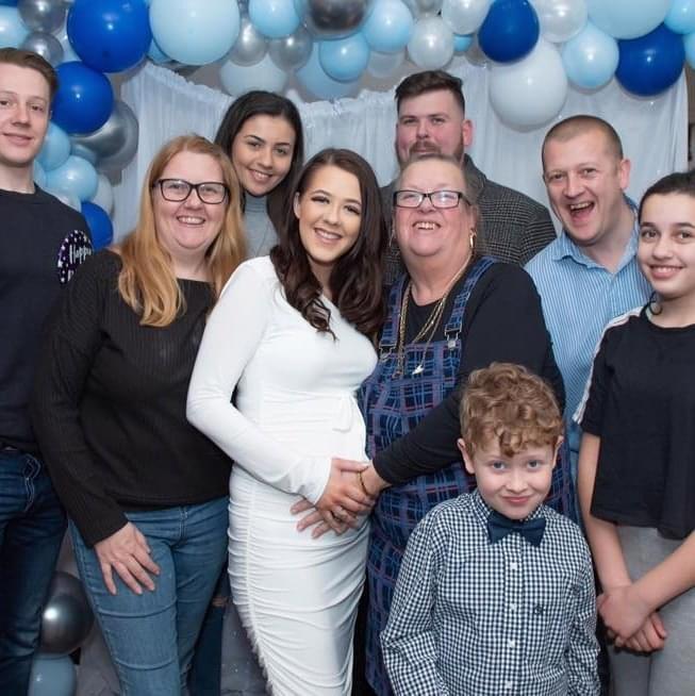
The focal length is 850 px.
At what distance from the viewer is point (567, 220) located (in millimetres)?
2398

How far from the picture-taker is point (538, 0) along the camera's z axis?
3.18 m

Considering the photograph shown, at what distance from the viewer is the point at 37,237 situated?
2100mm

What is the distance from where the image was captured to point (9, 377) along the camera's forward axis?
2033mm

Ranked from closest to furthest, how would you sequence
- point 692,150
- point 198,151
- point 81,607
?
point 198,151 < point 81,607 < point 692,150

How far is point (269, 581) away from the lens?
1.88 metres

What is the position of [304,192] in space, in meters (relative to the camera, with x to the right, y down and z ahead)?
(-0.10, -0.37, 2.04)

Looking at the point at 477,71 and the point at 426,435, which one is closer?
the point at 426,435

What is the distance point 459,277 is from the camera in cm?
197

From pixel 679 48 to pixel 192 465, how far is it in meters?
2.51

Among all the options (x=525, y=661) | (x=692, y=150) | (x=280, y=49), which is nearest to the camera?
(x=525, y=661)

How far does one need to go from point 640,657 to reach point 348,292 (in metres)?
1.06

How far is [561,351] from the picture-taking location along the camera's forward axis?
2.32 metres

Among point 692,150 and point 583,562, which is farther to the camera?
point 692,150

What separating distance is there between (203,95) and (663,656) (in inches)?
121

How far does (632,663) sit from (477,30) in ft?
7.80

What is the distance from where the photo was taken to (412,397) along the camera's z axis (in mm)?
1899

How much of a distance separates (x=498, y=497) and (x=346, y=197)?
0.79m

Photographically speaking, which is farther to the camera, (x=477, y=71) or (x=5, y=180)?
(x=477, y=71)

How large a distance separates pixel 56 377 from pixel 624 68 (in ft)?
8.27

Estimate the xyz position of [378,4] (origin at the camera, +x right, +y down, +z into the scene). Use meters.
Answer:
(0.12, -1.29, 3.20)

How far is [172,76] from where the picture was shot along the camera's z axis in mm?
3809

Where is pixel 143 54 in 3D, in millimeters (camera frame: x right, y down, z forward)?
(-745, -1069, 3102)
